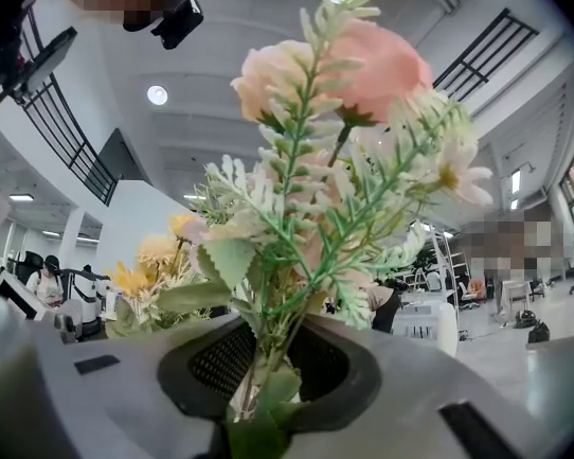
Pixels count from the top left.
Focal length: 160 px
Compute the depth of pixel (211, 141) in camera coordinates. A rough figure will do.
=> 440 centimeters
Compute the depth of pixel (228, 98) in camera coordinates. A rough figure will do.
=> 339 centimeters
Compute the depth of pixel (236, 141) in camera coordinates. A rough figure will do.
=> 462 centimeters
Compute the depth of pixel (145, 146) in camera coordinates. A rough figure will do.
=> 341 centimeters
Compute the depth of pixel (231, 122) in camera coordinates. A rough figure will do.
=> 403 centimeters
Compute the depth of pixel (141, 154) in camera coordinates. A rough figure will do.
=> 333 centimeters
